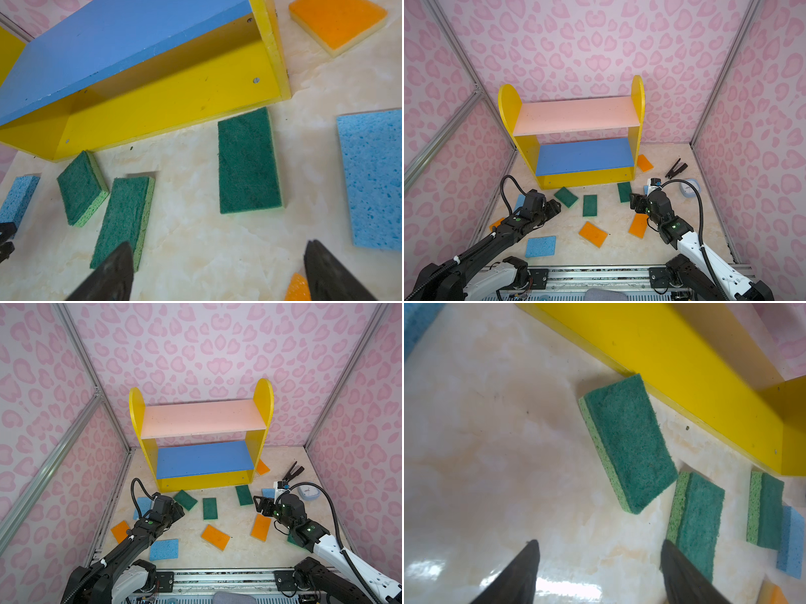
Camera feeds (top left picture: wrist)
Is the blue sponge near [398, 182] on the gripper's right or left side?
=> Looks like right.
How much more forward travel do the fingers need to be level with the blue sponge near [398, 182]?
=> Approx. 8.8 cm.
